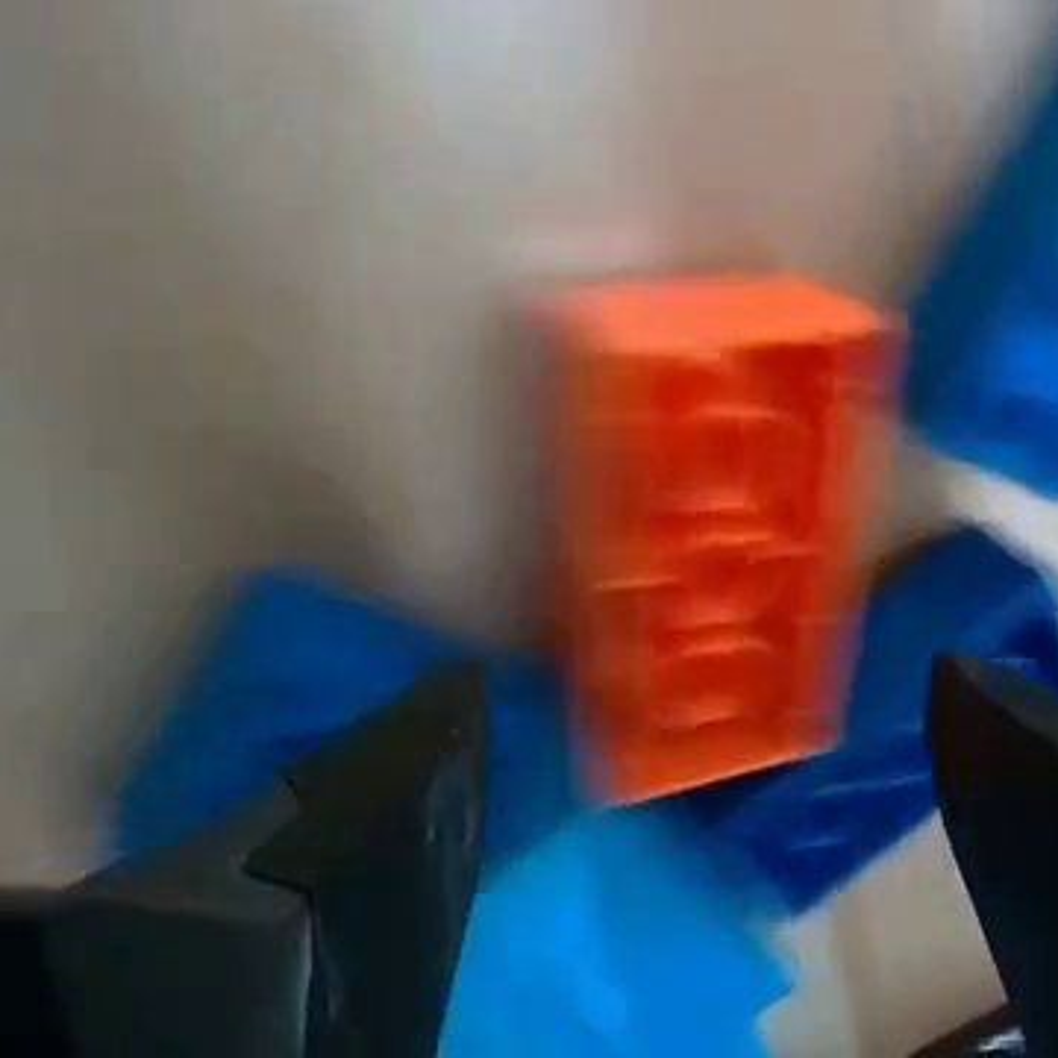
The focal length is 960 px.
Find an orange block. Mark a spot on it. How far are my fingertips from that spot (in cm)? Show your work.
Where the fingertips would meet: at (712, 697), depth ≈ 10.9 cm
Orange block: at (709, 530), depth ≈ 11.3 cm
Forward = object depth − fingertip depth = 11.3 − 10.9 = 0.4 cm
Right of the fingertips ≈ 0.0 cm
Down from the fingertips ≈ -1.9 cm
Distance = √(forward² + right² + down²) = √(0.4² + 0.0² + (-1.9)²) = 1.9 cm
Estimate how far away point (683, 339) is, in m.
0.104
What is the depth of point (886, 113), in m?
0.118
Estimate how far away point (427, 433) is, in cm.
11.8
